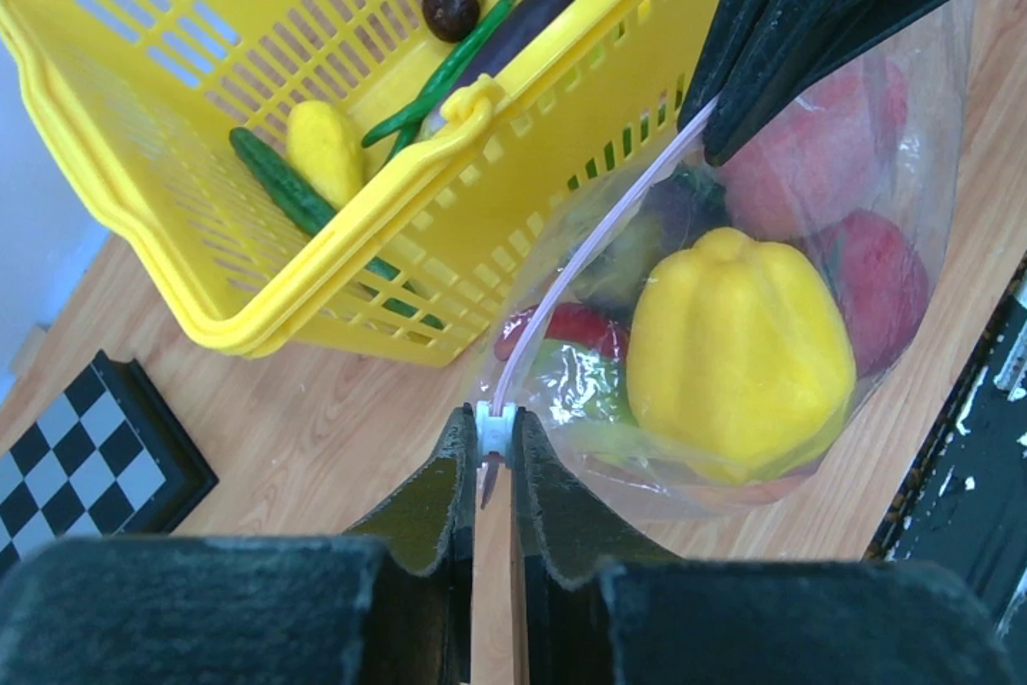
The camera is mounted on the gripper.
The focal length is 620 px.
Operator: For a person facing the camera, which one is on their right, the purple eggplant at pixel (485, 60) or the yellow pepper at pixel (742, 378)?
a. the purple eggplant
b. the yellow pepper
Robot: a
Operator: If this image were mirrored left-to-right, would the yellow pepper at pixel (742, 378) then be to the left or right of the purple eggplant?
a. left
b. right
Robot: a
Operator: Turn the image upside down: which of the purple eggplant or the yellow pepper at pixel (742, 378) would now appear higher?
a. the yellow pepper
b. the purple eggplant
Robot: a
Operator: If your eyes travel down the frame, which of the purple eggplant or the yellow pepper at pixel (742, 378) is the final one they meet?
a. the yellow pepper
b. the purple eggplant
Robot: a
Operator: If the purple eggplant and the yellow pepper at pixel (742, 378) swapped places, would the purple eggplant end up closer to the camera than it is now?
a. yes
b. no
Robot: a
